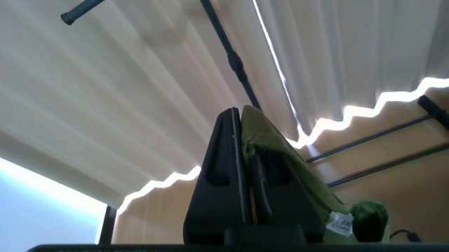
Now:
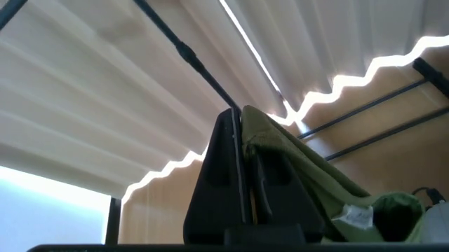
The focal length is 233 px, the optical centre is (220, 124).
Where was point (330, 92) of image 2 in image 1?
[341, 120]
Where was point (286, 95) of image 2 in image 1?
[301, 119]
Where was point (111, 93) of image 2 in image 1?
[135, 97]
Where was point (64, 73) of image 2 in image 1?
[97, 71]
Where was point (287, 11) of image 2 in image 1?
[315, 39]
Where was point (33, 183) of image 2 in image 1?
[32, 182]
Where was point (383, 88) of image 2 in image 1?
[390, 120]
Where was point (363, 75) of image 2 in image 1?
[373, 107]
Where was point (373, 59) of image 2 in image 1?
[382, 93]
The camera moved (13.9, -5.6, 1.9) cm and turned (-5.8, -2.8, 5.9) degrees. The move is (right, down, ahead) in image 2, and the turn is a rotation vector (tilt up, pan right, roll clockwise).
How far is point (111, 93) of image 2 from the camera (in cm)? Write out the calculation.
In image 1: (135, 97)
Lens distortion: small
Corrected for the turn = (135, 97) rotated by (5.8, 2.8, -5.9) degrees = (143, 82)
Disparity in x = 143 - 111 = 32 px
Pixels from centre = 143 - 220 = -77 px
Depth = (focal length * move right - pixels from centre * move ahead) / disparity = (233 * 13.9 - (-77) * 1.9) / 32 = (3238.7 - (-146.3)) / 32 = 3385 / 32 = 105.8 cm
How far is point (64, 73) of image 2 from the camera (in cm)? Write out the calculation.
In image 1: (97, 71)
Lens distortion: small
Corrected for the turn = (97, 71) rotated by (5.8, 2.8, -5.9) degrees = (102, 60)
Disparity in x = 102 - 64 = 38 px
Pixels from centre = 102 - 220 = -118 px
Depth = (focal length * move right - pixels from centre * move ahead) / disparity = (233 * 13.9 - (-118) * 1.9) / 38 = (3238.7 - (-224.2)) / 38 = 3462.9 / 38 = 91.1 cm
